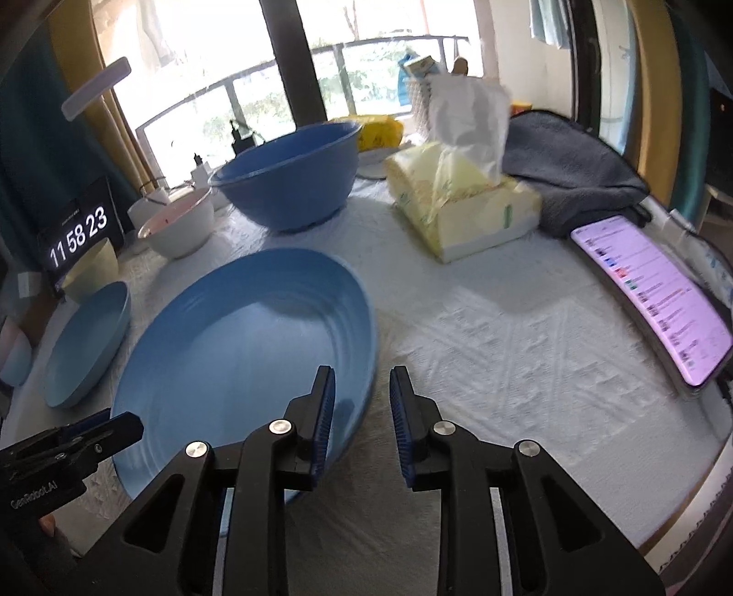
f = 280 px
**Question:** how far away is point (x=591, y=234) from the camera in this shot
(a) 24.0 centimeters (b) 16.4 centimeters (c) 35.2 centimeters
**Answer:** b

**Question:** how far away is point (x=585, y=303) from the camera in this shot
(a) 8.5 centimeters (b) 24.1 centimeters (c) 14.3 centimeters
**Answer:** c

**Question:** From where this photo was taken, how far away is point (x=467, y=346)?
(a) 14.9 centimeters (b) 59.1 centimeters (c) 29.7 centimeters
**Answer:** a

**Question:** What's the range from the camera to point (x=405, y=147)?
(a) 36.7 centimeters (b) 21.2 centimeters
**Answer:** a

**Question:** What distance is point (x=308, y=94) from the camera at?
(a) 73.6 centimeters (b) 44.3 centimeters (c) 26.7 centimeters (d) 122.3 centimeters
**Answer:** b

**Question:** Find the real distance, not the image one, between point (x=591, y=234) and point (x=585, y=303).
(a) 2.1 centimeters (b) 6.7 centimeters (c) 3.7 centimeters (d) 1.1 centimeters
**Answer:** b

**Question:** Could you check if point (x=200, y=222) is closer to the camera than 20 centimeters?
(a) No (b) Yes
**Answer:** a

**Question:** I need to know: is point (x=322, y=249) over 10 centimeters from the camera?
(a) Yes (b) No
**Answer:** a

